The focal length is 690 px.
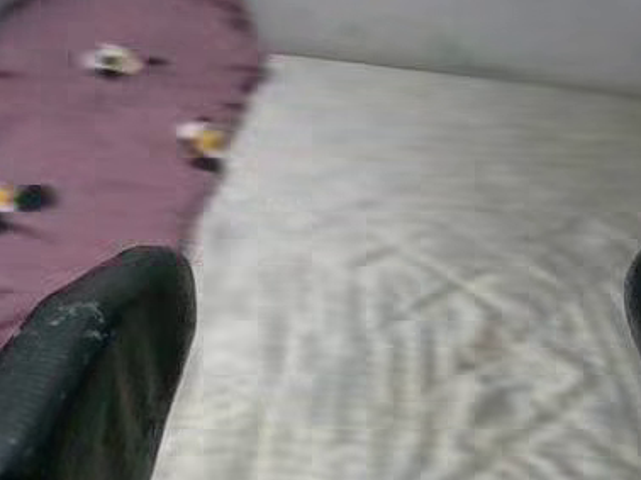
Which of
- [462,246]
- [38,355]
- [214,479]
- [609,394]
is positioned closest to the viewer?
[38,355]

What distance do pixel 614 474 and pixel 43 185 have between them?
728mm

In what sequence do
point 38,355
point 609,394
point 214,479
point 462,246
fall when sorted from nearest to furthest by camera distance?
point 38,355
point 214,479
point 609,394
point 462,246

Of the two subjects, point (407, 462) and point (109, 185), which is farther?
point (109, 185)

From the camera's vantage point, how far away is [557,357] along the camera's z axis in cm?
71.5

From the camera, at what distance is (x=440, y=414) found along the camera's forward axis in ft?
2.090

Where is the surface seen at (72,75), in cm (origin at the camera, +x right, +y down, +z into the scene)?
(-40.7, -27.1, 117.1)

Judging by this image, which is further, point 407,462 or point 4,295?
point 4,295

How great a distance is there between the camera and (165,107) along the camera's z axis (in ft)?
3.555

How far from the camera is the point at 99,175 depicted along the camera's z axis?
3.026 feet

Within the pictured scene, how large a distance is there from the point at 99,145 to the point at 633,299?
96.0cm

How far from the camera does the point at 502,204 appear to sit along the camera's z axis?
98.8 cm

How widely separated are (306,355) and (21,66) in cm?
77.0

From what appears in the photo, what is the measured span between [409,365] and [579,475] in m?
0.188

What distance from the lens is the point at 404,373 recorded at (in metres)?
0.681

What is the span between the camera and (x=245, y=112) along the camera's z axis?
1.191 metres

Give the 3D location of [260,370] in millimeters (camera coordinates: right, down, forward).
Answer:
(-57, 125, 671)

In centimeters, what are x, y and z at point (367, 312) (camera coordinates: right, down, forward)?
(5.1, 8.0, 75.5)

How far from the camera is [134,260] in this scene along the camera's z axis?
0.093 metres

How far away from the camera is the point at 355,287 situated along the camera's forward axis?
0.793 m

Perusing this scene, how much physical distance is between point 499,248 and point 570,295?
11.6 cm

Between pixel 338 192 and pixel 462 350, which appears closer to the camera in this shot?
pixel 462 350

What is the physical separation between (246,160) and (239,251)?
244mm
